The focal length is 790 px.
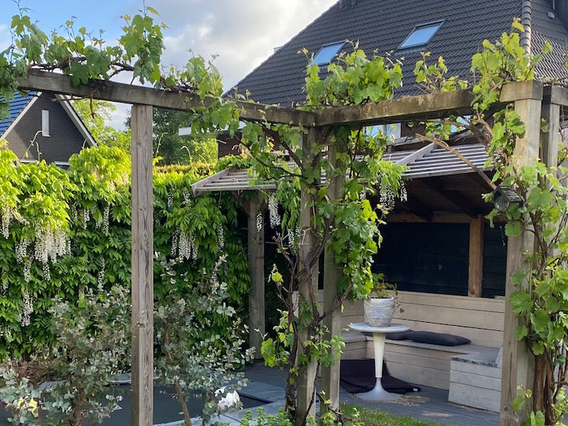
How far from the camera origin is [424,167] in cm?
729

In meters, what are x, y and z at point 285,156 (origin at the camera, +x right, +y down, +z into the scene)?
(0.00, -0.31, 4.52)

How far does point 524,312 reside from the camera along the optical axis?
3367mm

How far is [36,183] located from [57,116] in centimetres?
1797

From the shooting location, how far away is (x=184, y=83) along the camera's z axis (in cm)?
375

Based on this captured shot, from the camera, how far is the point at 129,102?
360cm

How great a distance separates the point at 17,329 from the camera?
6947mm

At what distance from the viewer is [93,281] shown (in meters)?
7.41

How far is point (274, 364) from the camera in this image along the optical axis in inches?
175

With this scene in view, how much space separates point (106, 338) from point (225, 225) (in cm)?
479

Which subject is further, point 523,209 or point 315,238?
point 315,238

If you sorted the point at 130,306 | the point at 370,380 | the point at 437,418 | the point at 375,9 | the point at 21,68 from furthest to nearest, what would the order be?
the point at 375,9
the point at 370,380
the point at 437,418
the point at 130,306
the point at 21,68

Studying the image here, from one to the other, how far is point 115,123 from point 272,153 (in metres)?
29.7

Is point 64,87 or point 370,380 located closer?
point 64,87

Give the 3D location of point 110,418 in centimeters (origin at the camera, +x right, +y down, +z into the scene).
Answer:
(-125, 148, 555)

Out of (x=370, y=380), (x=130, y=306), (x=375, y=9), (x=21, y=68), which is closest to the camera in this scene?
(x=21, y=68)

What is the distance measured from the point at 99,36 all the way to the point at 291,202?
5.36 ft

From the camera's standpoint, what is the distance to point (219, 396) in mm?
4224

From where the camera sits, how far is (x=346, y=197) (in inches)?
171

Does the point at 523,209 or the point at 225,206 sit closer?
the point at 523,209

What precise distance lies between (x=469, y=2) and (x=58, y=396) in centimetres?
1248

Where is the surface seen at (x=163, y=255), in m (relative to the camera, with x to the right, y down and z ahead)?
(-1.22, 0.43, 7.95)

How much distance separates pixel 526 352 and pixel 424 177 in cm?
396
